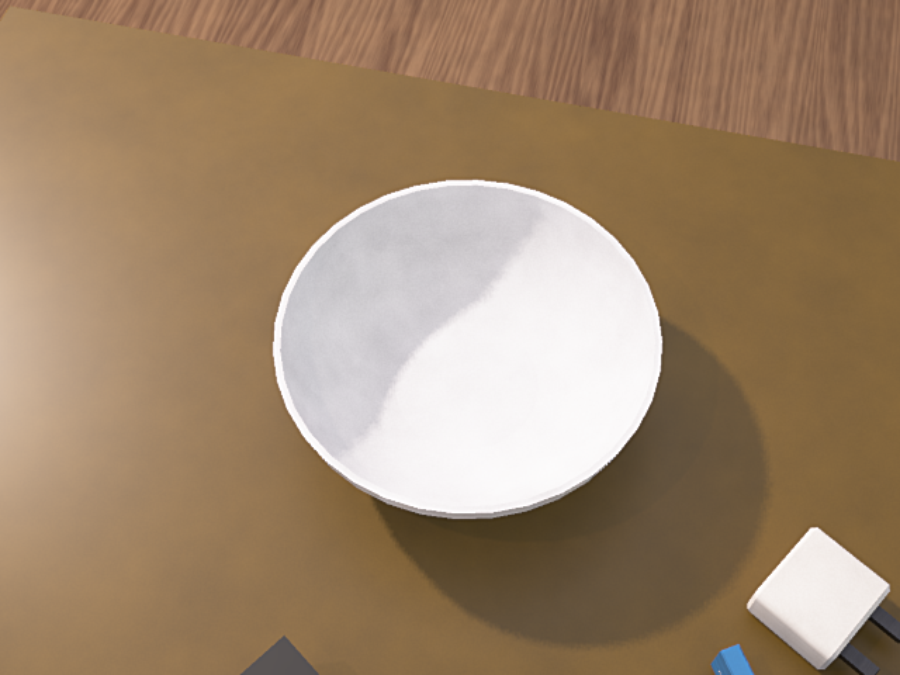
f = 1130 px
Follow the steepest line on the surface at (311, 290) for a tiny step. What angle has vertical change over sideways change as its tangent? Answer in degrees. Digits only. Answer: 69
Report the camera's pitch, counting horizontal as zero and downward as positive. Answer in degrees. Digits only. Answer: 59
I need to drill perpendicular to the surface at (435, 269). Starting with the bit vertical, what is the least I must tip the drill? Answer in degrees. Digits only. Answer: 41
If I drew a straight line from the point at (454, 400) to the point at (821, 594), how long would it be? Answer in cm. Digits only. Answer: 18
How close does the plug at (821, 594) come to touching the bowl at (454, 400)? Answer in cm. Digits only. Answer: 8
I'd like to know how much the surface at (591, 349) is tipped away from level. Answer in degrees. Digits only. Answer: 40
